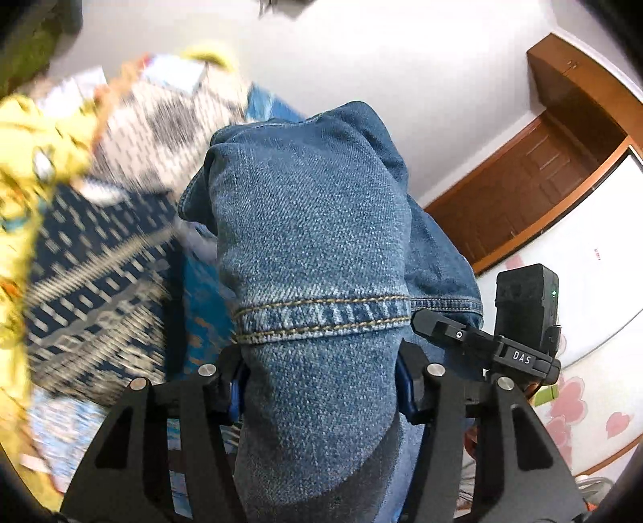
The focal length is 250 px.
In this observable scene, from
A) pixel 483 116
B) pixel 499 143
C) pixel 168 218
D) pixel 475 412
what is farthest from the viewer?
pixel 499 143

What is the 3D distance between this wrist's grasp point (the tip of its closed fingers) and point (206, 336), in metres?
0.179

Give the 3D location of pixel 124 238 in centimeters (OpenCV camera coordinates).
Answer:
(-24.3, -2.6, 23.1)

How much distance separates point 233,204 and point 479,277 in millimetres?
1453

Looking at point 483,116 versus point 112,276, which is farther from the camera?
point 483,116

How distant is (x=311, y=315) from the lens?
77 millimetres

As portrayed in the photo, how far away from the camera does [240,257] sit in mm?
86

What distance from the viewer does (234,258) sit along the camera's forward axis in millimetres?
87

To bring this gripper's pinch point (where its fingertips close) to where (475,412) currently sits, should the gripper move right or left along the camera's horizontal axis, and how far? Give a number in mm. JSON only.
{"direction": "right", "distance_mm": 53}

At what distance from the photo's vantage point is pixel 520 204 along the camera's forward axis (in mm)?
1452

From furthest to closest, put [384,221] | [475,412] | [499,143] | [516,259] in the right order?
[499,143], [516,259], [384,221], [475,412]

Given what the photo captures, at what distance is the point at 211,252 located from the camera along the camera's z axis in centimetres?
31.8

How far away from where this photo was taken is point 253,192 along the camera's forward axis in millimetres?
93

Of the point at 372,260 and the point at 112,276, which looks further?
the point at 112,276

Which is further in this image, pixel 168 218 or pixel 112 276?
pixel 168 218

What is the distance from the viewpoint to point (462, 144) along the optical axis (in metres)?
1.677

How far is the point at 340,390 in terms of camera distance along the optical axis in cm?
7.2

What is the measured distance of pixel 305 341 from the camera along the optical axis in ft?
0.245

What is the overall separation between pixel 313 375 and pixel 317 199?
6.3 cm

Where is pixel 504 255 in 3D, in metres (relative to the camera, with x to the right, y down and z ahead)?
(0.980, -0.021, 1.065)

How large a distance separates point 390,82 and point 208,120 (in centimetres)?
127.2

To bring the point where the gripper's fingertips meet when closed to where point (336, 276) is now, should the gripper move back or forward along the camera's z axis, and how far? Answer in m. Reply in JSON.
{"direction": "back", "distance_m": 0.048}

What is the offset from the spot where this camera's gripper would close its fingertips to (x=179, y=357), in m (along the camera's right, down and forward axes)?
(-0.153, 0.070, 0.087)

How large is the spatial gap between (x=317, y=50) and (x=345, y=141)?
1.292 metres

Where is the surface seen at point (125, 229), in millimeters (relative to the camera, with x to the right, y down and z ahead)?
(-249, -38, 237)

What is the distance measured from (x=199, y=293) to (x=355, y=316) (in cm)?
24.7

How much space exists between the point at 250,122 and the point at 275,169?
17.94 inches
